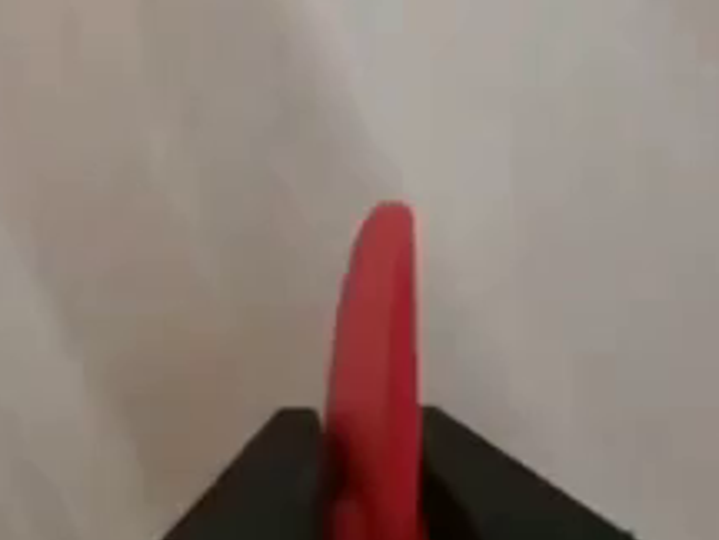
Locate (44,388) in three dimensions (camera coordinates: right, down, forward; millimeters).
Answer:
(-42, 16, 140)

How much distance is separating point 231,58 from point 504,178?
0.040 m

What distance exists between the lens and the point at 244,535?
0.076 meters

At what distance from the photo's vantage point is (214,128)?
0.475 ft

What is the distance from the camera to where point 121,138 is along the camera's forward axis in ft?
0.471

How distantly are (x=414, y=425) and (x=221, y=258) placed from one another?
55mm

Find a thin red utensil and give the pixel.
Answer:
(377, 328)

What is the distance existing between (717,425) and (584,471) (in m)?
0.019

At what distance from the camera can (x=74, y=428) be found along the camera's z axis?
0.459 feet

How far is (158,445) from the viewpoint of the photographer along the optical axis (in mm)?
141

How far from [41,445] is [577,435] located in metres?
0.071

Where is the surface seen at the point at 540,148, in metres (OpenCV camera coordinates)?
(0.024, -0.016, 0.149)

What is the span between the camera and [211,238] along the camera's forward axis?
0.472ft

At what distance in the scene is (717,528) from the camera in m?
0.147

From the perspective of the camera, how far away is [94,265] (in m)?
0.142
